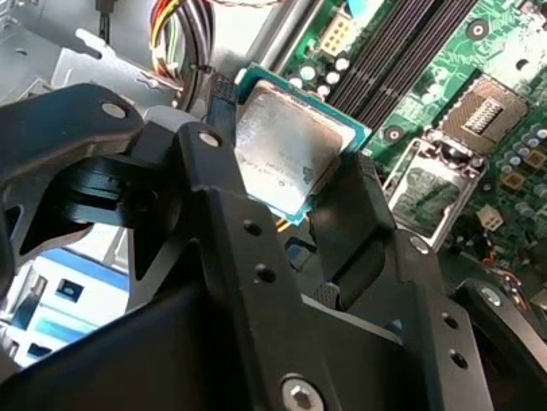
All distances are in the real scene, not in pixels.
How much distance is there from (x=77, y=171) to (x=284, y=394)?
0.202ft

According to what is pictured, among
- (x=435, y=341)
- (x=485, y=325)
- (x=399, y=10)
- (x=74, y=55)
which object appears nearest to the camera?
(x=435, y=341)

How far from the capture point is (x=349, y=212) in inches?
5.76

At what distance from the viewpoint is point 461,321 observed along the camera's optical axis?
0.334 ft

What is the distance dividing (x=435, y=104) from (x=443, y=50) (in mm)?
33

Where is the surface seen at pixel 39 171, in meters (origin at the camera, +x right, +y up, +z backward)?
(-0.039, 0.006, -0.087)

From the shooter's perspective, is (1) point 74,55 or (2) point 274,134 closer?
(2) point 274,134

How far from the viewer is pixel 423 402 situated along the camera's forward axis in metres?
0.081

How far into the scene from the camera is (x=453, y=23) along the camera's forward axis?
0.287m

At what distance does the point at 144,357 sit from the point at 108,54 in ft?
0.732

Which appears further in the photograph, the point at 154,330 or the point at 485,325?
the point at 485,325

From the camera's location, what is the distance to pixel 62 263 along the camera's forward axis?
0.195 meters

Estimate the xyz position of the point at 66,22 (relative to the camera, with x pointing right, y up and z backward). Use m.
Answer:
(-0.123, 0.109, -0.309)

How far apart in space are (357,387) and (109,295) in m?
0.141

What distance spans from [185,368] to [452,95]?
285 mm

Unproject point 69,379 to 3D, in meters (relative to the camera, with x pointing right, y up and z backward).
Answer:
(-0.024, -0.020, -0.061)

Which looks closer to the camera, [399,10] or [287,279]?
[287,279]

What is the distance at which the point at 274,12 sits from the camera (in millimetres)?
305

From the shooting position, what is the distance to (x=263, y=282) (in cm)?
8.1

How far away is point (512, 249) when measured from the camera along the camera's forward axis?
0.379 metres

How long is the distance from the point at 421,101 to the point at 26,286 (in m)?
0.235

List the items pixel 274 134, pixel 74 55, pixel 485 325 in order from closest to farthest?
pixel 485 325, pixel 274 134, pixel 74 55

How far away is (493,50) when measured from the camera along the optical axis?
299 millimetres
